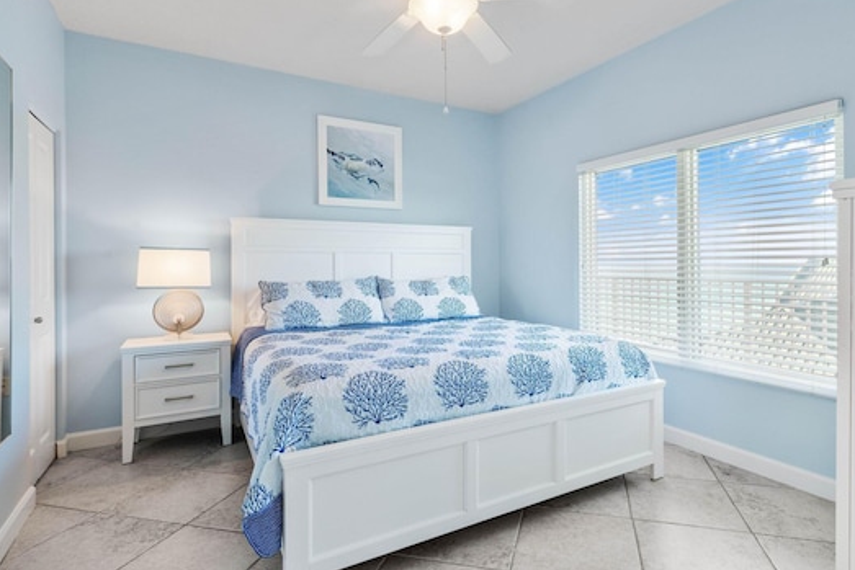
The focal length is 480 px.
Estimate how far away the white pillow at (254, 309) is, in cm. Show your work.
Endpoints: (256, 287), (256, 326)
True size ≈ 29.1 cm
Size in pixels = 326 − 287 = 39 px
Distance = focal length × true size / size in pixels = 480 × 29.1 / 39 = 358.2 cm
